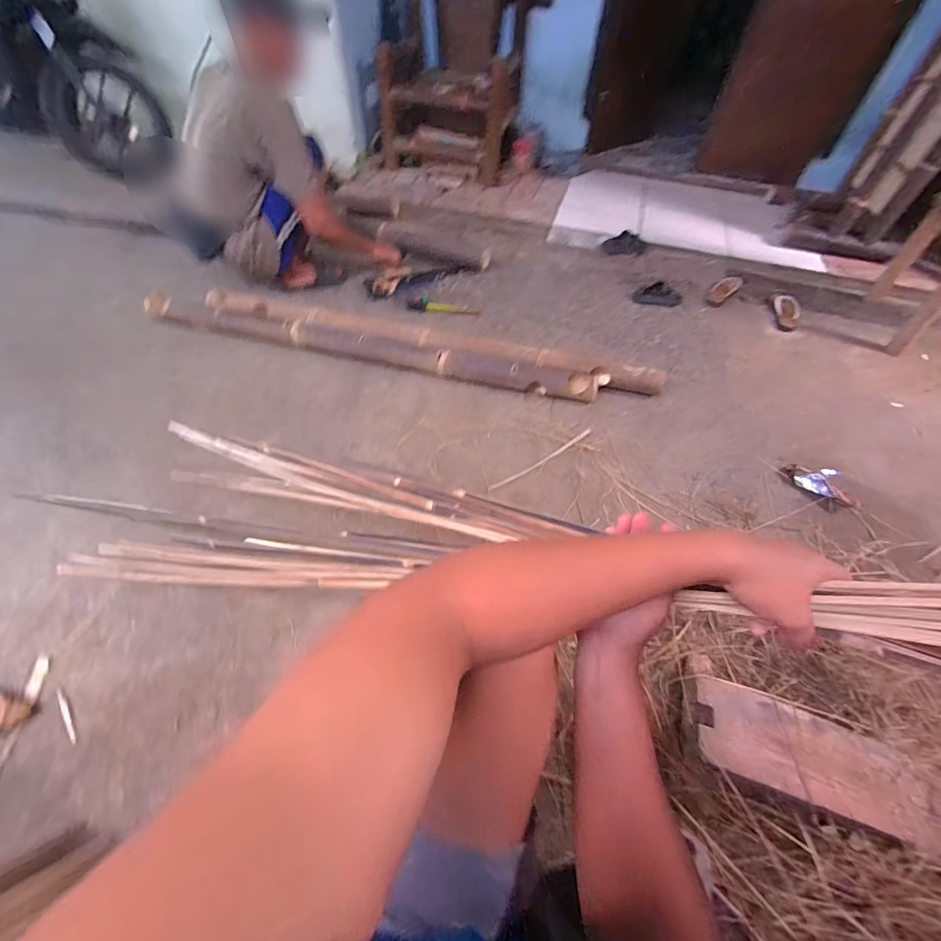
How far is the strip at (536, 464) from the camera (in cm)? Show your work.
Endpoints: (488, 492), (592, 431)
Physical span ≈ 33.8 cm
Span in the image = √((592 − 488)² + (492 − 431)²) = 121 px
Focal length ≈ 410 px
Depth = focal length × physical span ÷ span in the image = 410 × 33.8 ÷ 121 = 114.5 cm
